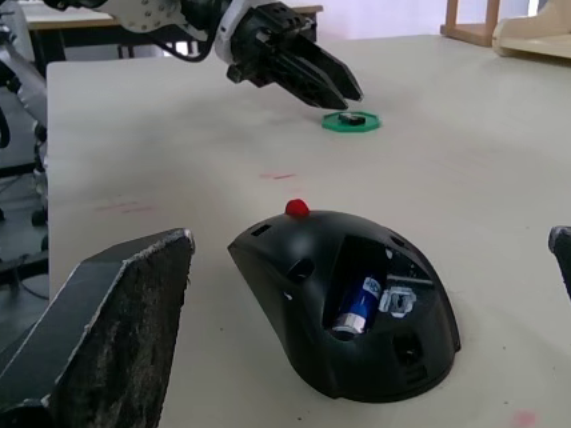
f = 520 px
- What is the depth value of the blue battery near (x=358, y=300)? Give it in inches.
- approx. 6.9in
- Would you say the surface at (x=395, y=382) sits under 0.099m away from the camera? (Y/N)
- N
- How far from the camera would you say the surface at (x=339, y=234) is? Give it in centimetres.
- approx. 19.4cm
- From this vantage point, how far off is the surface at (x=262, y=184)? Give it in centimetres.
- approx. 33.2cm
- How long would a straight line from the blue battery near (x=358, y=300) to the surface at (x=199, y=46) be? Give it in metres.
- approx. 0.359m
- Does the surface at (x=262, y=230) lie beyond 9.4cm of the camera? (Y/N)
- Y
